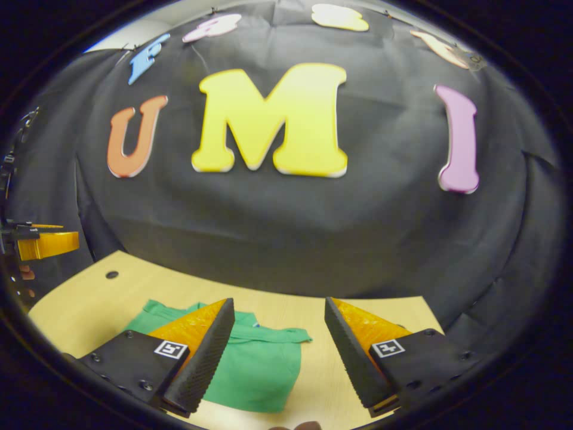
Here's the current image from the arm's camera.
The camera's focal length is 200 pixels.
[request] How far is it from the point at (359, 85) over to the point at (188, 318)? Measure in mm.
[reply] 516
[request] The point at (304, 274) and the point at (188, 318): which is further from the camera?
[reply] point at (304, 274)
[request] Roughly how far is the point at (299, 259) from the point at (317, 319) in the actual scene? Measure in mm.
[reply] 173
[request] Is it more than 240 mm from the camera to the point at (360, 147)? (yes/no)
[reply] Yes.
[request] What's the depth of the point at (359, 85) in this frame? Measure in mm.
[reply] 310
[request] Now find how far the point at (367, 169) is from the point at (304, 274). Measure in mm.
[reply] 307
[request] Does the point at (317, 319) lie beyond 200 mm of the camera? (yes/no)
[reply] Yes.
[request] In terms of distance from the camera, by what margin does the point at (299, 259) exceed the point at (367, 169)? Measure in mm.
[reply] 77
